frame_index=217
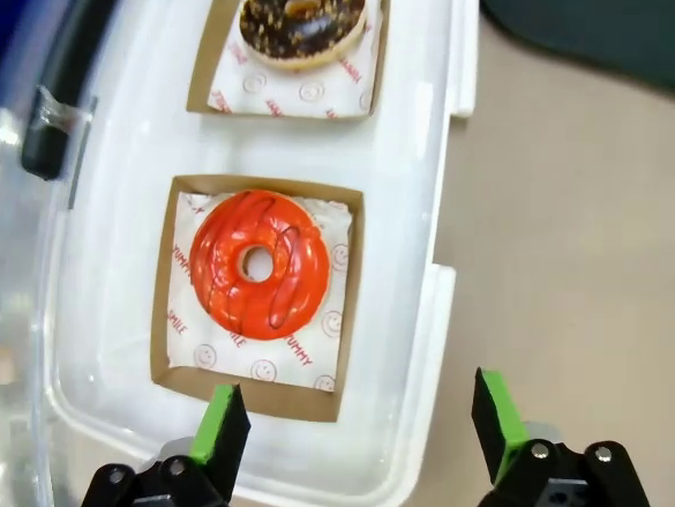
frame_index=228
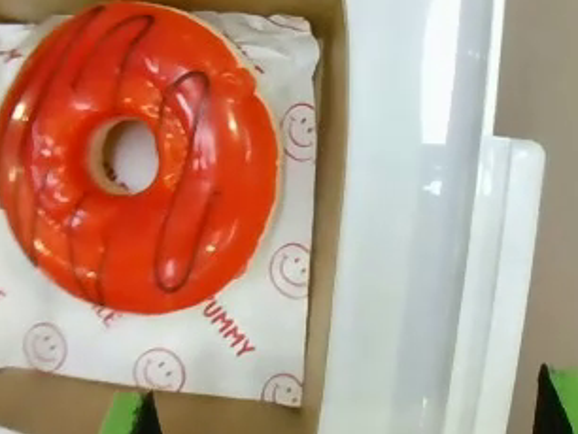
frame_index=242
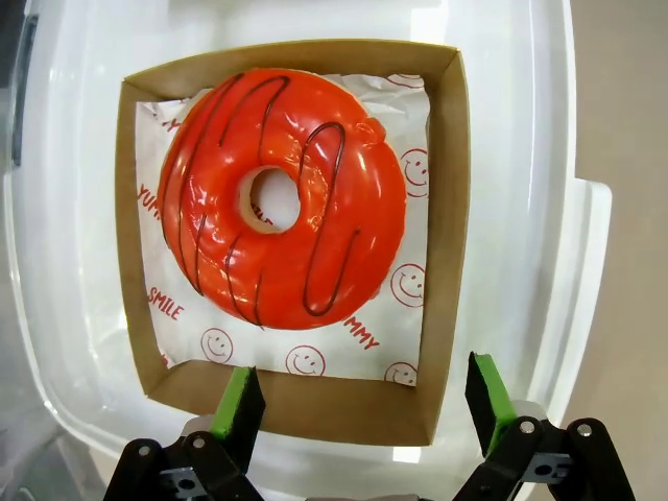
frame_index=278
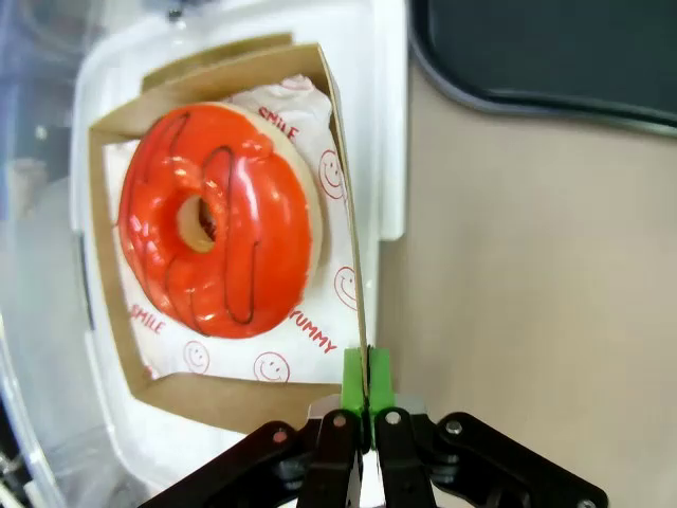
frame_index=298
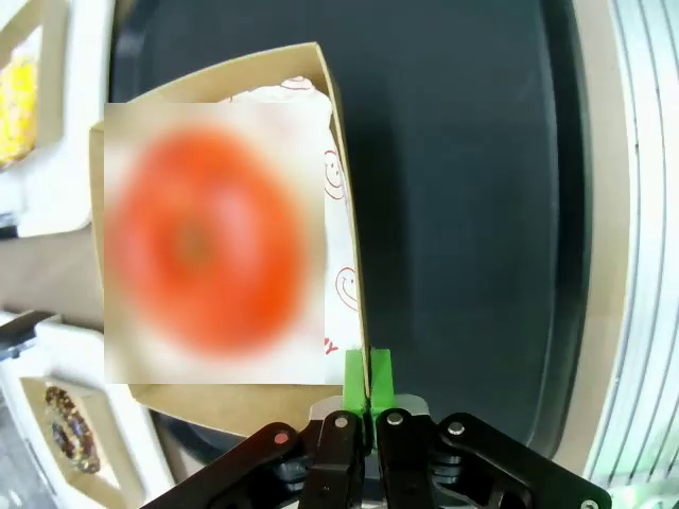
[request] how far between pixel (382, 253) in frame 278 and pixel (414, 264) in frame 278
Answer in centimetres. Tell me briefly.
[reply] The distance is about 2.2cm.
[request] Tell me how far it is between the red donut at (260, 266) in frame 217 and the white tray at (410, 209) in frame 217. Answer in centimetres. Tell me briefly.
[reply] 10.4cm or so.
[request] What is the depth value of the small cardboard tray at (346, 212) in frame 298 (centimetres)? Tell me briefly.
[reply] Estimated at 13.5cm.
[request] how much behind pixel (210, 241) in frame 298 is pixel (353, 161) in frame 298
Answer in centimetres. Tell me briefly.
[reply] Around 4.7cm, I think.
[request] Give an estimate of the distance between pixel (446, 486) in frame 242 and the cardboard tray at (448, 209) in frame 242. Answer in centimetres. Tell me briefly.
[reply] They're about 13.8cm apart.
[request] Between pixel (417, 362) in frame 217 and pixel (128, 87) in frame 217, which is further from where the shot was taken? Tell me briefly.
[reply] Pixel (128, 87) in frame 217, it's more distant.
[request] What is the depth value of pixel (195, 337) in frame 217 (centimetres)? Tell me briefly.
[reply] It's about 28.2cm away.
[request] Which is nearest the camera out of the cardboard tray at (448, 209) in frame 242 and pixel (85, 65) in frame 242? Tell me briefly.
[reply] The cardboard tray at (448, 209) in frame 242 is closer to the camera.
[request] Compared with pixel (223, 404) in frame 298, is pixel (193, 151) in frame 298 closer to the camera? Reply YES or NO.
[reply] YES
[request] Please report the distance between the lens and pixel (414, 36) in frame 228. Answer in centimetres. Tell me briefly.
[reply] Approximately 20.7cm.
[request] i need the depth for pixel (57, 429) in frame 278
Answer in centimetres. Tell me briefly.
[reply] 27.5cm from the camera.
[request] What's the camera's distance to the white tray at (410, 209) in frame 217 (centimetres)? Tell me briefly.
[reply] Somewhere near 27.1cm.
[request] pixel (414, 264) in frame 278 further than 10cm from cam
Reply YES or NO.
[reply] YES
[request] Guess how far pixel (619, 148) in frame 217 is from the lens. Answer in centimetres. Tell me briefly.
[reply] Its depth is about 25.9cm.
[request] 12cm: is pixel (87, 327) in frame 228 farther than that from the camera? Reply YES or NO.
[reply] YES
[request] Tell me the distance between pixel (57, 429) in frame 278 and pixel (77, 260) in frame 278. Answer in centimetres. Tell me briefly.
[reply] Roughly 17.0cm in a straight line.
